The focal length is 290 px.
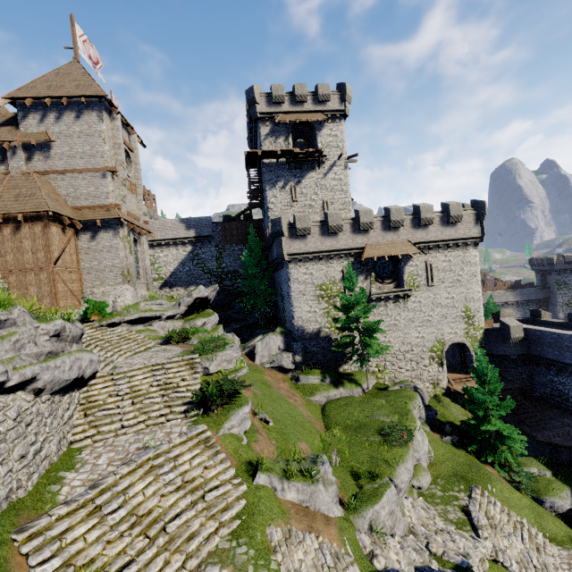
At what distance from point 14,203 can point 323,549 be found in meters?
24.7

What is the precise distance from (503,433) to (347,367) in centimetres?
1189

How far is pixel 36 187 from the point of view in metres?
19.1

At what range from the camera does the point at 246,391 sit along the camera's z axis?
58.0 ft

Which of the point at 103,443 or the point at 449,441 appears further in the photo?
the point at 449,441

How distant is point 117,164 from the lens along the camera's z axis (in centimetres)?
2280

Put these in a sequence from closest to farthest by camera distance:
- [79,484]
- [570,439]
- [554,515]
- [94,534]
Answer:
[94,534]
[79,484]
[554,515]
[570,439]

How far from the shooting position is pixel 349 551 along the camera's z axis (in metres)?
9.38

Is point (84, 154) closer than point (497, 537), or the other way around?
point (497, 537)

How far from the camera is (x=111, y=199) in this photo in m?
21.8

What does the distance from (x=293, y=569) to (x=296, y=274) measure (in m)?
20.8

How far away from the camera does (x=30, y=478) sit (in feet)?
27.3

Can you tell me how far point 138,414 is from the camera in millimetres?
12109

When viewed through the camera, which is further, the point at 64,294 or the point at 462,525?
the point at 64,294

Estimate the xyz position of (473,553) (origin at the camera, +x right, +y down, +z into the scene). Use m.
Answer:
(7.84, 11.20, 11.97)

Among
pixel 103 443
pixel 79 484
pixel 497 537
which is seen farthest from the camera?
pixel 497 537

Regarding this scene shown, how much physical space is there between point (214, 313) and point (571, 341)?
3157 cm

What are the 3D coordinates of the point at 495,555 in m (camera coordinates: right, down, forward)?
(9.58, 12.31, 13.07)

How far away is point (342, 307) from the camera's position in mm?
24688

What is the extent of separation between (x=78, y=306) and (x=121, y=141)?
1328 cm

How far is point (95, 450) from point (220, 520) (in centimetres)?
535

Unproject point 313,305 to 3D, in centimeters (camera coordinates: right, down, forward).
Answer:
(257, 181, 2697)

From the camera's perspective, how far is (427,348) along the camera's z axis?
28328 millimetres
